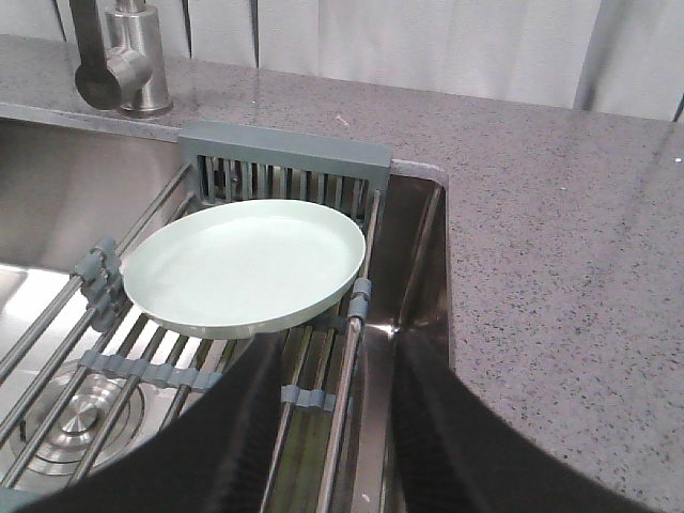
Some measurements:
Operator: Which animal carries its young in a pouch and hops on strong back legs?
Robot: A kangaroo.
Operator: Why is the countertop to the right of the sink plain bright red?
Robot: It isn't red; the countertop is a speckled greyish-brown.
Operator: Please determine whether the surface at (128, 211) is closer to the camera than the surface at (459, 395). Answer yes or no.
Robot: no
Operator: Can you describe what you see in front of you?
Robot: I see a metal sink set into a speckled countertop, with a rack of metal bars and grey-blue plastic parts in it. A pale, oval-looking plate rests on the rack. Part of a metal faucet shows at the upper left, and a pale panelled surface is behind the counter.
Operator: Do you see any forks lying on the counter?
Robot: No, none that I can see.
